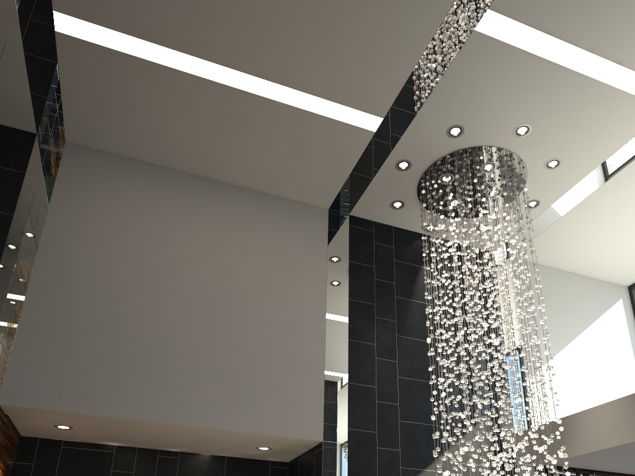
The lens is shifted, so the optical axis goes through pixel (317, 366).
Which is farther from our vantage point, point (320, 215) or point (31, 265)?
point (320, 215)

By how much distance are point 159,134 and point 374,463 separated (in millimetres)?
4408

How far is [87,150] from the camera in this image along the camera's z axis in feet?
20.2

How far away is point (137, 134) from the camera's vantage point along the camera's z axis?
597 cm

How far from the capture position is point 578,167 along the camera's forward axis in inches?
247

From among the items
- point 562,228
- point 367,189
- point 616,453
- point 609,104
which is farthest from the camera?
point 562,228

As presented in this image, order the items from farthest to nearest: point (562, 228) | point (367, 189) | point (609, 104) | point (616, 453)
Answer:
point (562, 228) → point (367, 189) → point (616, 453) → point (609, 104)

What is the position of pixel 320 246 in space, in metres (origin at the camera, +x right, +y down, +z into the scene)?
(0.04, -1.53, 6.83)

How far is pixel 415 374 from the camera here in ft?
21.9

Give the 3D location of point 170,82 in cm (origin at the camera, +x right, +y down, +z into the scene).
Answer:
(-147, -283, 532)

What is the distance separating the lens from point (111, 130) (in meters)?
5.92

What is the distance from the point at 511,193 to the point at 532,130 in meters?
0.66

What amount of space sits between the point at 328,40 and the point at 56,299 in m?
3.63

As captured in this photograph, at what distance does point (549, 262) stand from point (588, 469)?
314 cm

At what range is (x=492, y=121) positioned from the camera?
567 centimetres

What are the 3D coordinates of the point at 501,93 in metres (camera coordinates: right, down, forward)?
(1.84, -2.73, 5.34)

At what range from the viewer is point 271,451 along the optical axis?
6484 millimetres

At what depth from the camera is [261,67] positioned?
16.9 feet

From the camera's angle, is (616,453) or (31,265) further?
(616,453)

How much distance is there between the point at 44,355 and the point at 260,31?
3636 mm

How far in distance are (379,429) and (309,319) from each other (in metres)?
1.54

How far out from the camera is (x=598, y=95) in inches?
210
